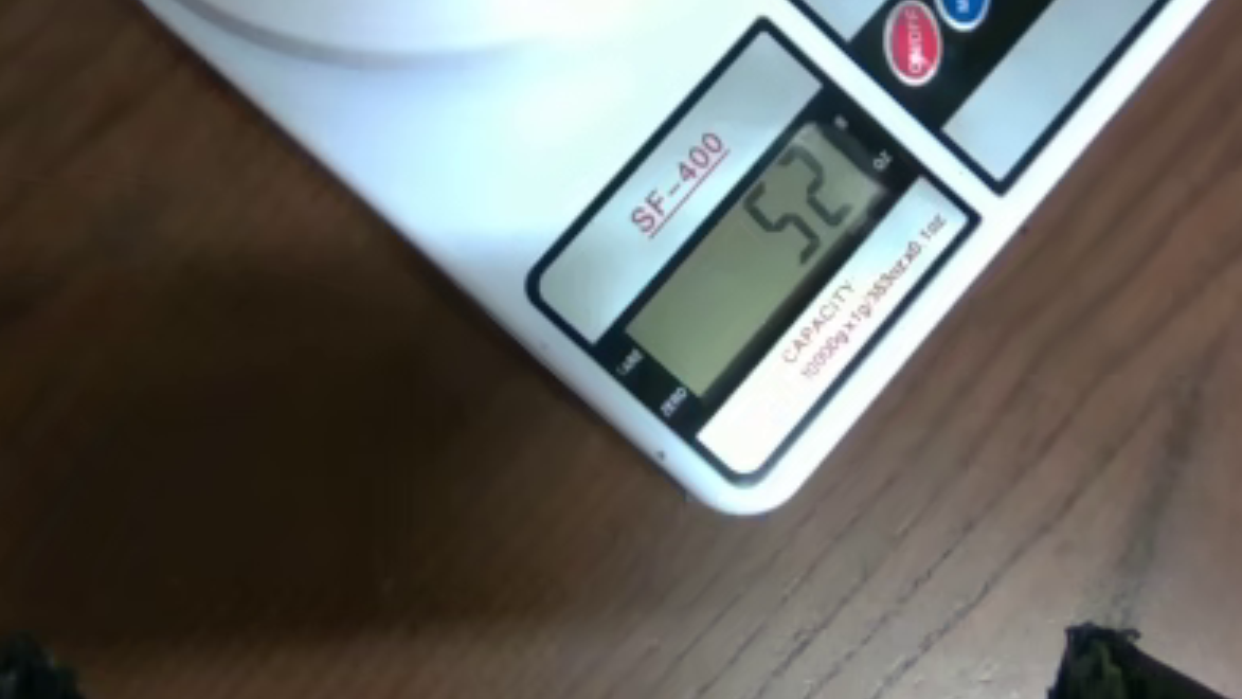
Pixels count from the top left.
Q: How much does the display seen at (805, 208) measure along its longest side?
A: Approximately 5.2 cm.
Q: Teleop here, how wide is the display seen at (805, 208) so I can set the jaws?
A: It measures about 1.9 cm.
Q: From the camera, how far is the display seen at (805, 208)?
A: Its depth is about 18.7 cm.
